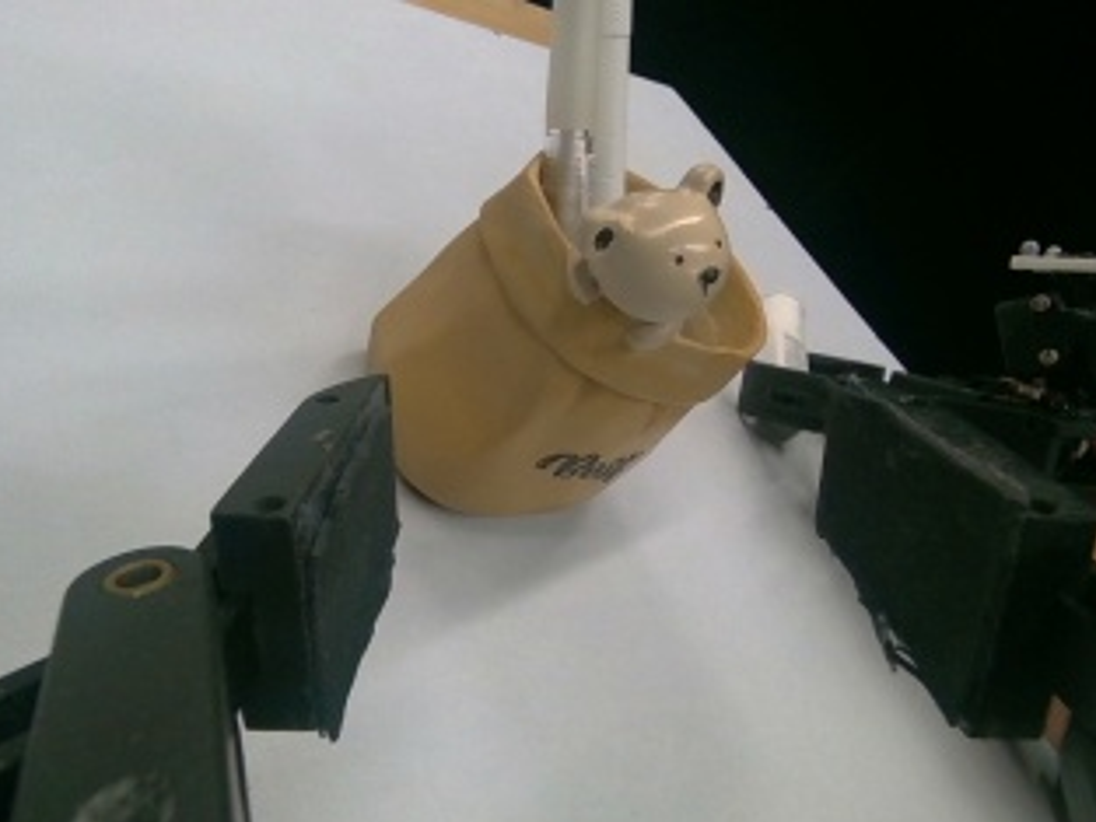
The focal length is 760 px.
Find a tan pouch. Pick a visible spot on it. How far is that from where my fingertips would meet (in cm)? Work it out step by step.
Where the fingertips would meet: pixel (596, 470), depth ~ 11.4 cm
Tan pouch: pixel (533, 407), depth ~ 17.4 cm
Ahead = object depth - fingertip depth = 17.4 - 11.4 = 6.0 cm
Right of the fingertips ~ -0.9 cm
Down from the fingertips ~ -1.0 cm
Straight-line distance = sqrt(ahead**2 + right**2 + down**2) = sqrt(6.0**2 + (-0.9)**2 + (-1.0)**2) = 6.1 cm
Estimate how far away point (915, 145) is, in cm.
100.6
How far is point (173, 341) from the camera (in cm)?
18.6
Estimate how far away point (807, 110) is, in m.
1.091
